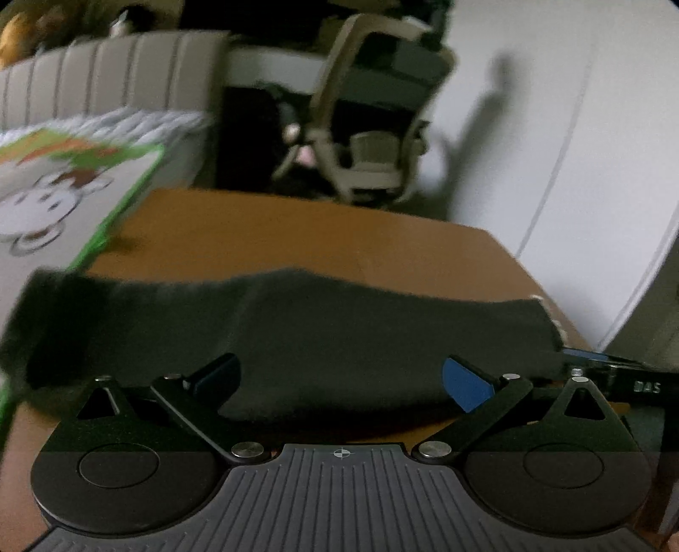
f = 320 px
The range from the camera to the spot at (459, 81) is 105.6cm.
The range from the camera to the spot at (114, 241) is 26.0cm.
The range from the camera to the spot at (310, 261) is 30.8cm.
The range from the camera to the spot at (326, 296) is 23.9cm.
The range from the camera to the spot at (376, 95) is 80.2cm.
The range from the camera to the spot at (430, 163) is 131.0cm.
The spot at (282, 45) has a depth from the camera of 122.5cm.
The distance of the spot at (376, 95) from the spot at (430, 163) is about 59.0cm.
